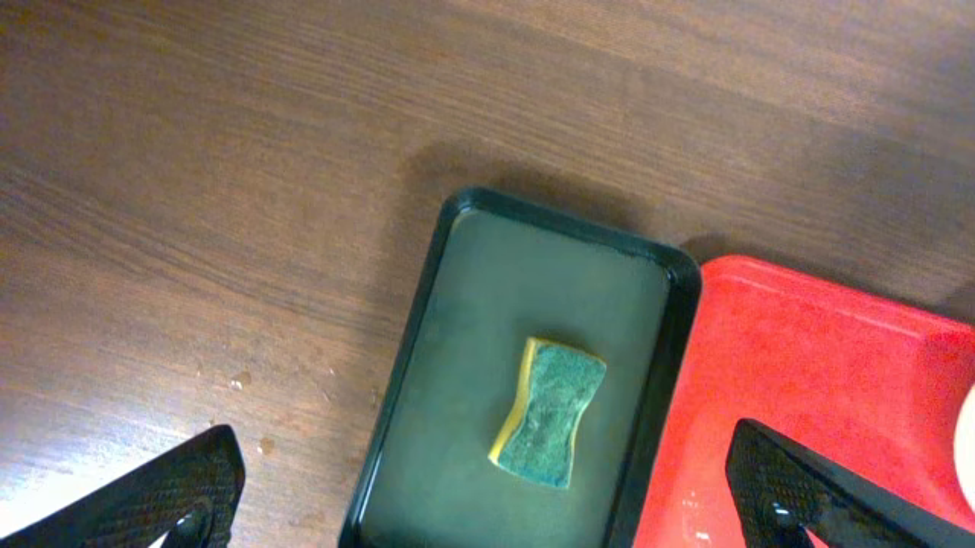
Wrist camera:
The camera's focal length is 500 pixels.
Is the red tray near x=820, y=360's pixel x-coordinate less than half the image width?
Answer:
no
The red tray near x=820, y=360 would fall on which page of a book spread, right or left, if the image is printed as-is?
Answer:
right
